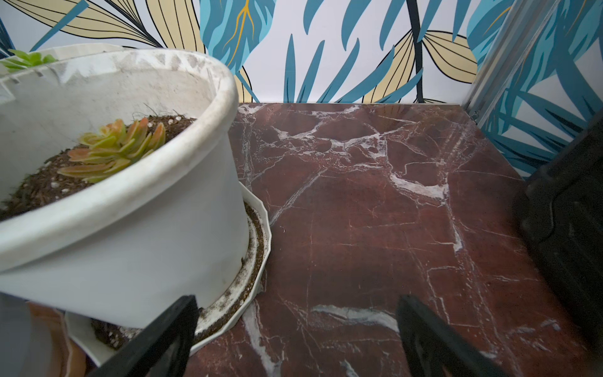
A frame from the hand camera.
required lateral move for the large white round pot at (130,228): left
